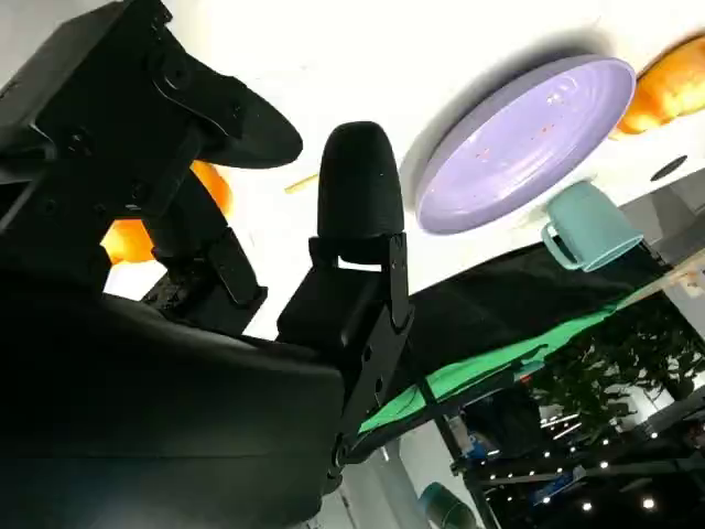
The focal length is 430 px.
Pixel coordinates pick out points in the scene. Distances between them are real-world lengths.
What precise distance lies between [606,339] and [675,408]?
1204 millimetres

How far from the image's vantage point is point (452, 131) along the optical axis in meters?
0.299

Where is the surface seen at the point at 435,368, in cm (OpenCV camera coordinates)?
(18.1, 22.0, 94.7)

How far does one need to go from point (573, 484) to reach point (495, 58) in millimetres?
6243

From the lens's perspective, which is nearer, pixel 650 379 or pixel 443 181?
pixel 443 181

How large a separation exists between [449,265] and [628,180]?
0.294m

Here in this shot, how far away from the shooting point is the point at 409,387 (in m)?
0.916

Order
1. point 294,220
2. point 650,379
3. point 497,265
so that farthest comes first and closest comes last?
point 650,379 → point 497,265 → point 294,220

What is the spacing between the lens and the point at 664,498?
459.1cm

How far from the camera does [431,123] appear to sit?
298 mm

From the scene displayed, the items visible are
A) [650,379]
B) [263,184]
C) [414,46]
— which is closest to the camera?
[414,46]

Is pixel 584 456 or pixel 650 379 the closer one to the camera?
pixel 650 379

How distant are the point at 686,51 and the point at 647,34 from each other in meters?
0.056

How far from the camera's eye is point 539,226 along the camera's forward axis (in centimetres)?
62.3

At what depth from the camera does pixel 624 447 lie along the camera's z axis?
4865 millimetres

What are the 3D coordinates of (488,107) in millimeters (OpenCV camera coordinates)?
(88, -104, 278)

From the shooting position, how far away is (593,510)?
5036 millimetres

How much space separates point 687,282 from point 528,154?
2.137 metres

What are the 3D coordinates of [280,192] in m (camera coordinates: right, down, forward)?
(-0.049, -0.051, 0.291)

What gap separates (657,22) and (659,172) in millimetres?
426

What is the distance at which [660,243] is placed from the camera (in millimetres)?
2010

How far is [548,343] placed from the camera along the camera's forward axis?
1188 mm

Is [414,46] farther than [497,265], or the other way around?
[497,265]
